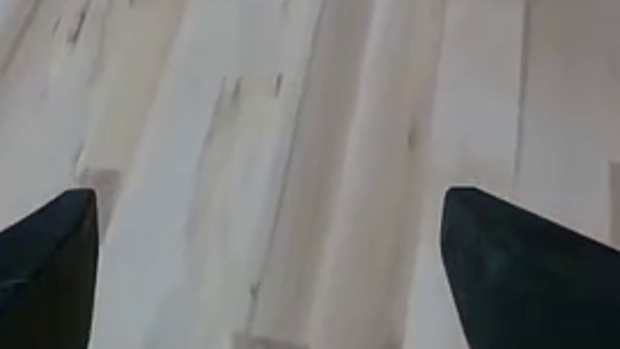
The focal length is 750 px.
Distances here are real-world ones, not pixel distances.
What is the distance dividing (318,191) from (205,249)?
0.070 m

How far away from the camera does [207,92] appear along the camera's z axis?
467 mm

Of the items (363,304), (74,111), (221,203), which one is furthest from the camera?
(74,111)

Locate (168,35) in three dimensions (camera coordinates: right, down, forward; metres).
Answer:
(-0.097, -0.095, 0.496)

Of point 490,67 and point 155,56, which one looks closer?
point 490,67

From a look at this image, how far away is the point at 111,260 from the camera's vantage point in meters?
0.422

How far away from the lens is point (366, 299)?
1.264ft

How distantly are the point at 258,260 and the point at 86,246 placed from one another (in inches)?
12.31

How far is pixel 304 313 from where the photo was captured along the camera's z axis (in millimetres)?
388

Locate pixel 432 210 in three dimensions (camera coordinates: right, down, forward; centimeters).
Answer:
(6.1, 1.7, 40.2)

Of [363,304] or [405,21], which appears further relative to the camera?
[405,21]

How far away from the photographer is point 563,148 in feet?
1.329

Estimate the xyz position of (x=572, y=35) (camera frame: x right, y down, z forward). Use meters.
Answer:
(0.145, -0.079, 0.436)

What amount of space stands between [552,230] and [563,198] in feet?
1.020

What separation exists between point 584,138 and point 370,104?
11.2 cm

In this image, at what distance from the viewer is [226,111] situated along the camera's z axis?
1.501 ft

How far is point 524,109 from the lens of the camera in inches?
16.54

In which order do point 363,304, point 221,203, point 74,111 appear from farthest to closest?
point 74,111
point 221,203
point 363,304

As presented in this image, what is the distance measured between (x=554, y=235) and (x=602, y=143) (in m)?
0.332

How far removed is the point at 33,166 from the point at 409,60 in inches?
9.68

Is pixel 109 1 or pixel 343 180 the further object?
pixel 109 1

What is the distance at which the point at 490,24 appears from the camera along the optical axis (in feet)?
1.479

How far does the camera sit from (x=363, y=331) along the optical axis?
0.378 meters
